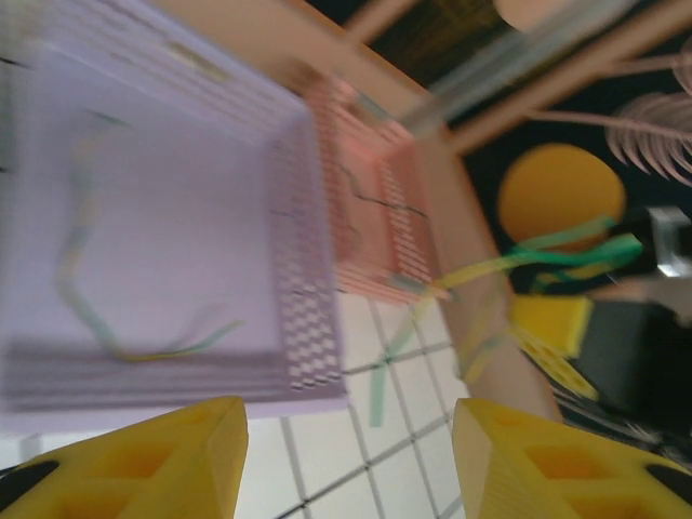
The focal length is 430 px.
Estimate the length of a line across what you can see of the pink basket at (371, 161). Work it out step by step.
True size ≈ 30.5 cm
Edge pixels: (355, 90), (394, 302)
Size in pixels = √((394 − 355)² + (302 − 90)²) = 216 px
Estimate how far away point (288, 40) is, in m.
0.569
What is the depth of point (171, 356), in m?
0.341
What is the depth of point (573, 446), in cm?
7.1
